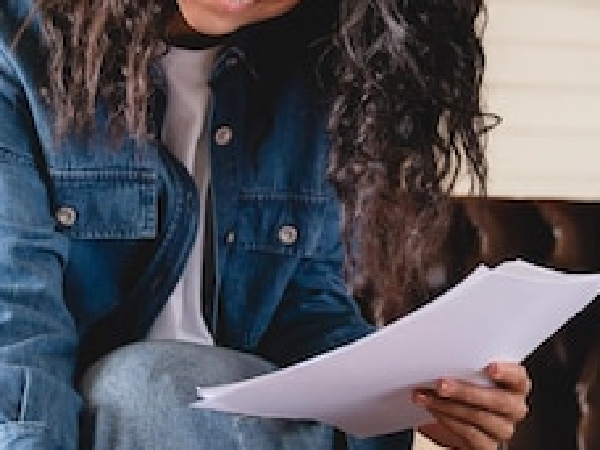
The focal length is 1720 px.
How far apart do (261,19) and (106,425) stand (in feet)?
1.57

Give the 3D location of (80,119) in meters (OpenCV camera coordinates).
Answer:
(-0.20, -0.10, 1.57)

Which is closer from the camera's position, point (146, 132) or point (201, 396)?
point (201, 396)

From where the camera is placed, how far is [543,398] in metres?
2.89

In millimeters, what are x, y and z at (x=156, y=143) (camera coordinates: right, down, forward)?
(-135, -77, 1635)

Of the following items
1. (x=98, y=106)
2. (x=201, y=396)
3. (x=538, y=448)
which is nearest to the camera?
(x=201, y=396)

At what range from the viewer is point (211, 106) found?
1719 mm

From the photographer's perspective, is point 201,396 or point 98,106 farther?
point 98,106

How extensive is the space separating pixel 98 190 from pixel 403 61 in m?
0.33

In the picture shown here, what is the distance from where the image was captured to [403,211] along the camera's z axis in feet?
5.74

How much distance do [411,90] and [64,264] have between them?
39 cm

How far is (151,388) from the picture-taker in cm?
140

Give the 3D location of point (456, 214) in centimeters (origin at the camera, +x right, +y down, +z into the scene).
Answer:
(27, -2, 297)

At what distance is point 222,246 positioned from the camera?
1717mm

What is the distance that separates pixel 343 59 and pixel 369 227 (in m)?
0.17

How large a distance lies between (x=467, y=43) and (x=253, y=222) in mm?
287

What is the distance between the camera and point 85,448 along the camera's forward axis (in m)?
1.41

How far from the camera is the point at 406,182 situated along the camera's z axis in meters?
1.74

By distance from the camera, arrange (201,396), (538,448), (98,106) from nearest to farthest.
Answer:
(201,396), (98,106), (538,448)

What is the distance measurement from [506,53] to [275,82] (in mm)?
3394

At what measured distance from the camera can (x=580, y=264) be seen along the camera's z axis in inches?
119

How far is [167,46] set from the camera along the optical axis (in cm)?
168
